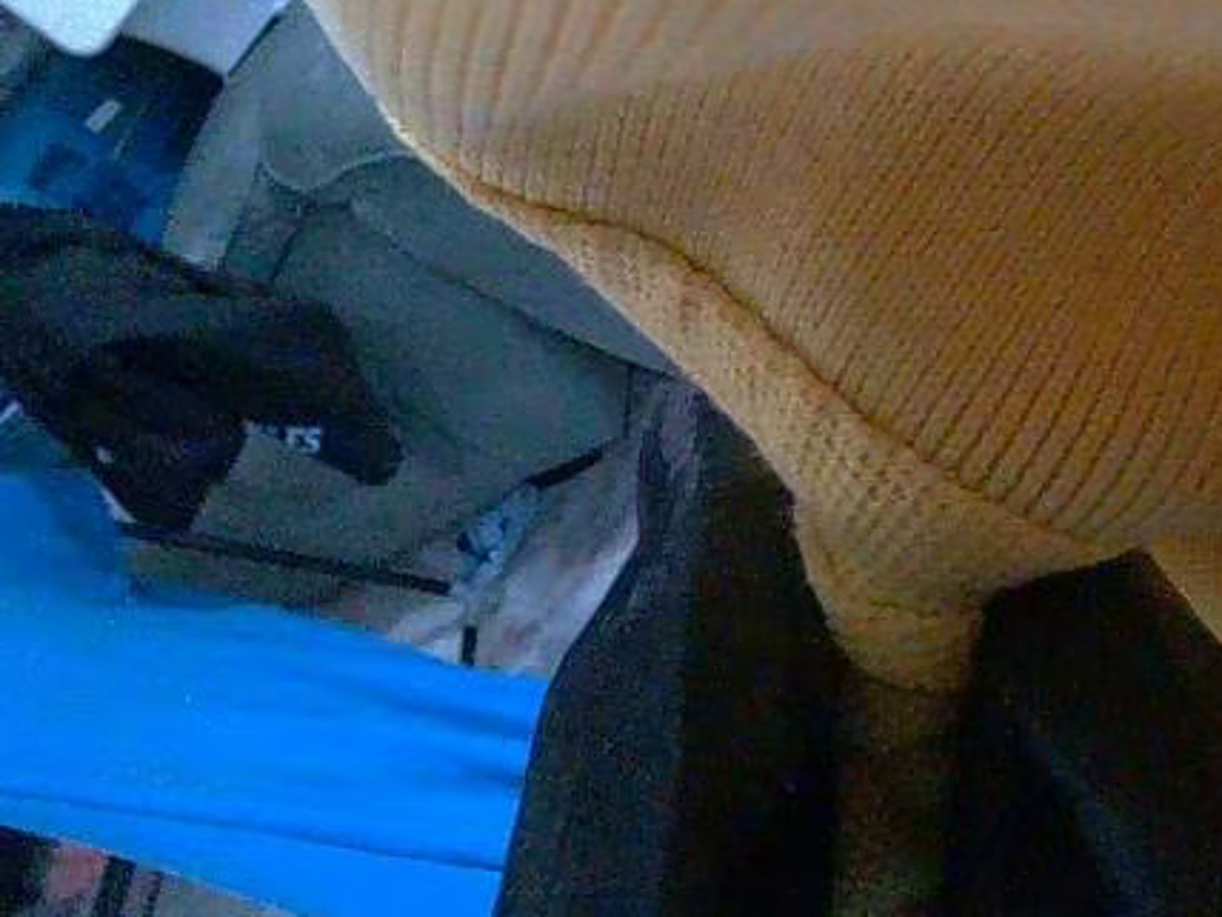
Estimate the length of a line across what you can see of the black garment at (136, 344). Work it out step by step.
Actual size ≈ 15.6 cm
Edges: (91, 468), (169, 256)
Size in the image = sqrt((169 - 91)^2 + (468 - 256)^2) = 226 px
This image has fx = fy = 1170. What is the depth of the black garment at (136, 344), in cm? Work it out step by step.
Distance = focal length * actual size / size in the image = 1170 * 15.6 / 226 = 80.8 cm
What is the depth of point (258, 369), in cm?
81.3
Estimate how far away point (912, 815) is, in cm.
7.0
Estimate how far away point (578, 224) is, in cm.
6.3
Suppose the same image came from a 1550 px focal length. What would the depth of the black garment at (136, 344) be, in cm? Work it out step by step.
Distance = focal length * actual size / size in the image = 1550 * 15.6 / 226 = 107.0 cm
